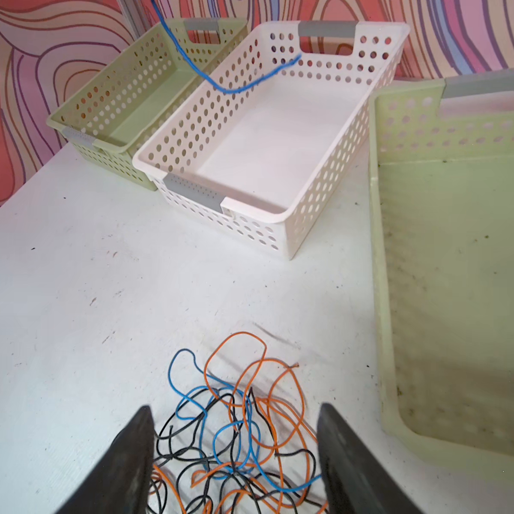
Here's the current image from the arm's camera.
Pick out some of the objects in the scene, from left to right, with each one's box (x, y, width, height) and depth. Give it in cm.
1. green plastic basket: [47, 19, 200, 171], 53.0 cm
2. white plastic basket: [133, 21, 276, 238], 39.1 cm
3. black string: [147, 388, 176, 126], 25.2 cm
4. blue string: [167, 348, 155, 145], 23.4 cm

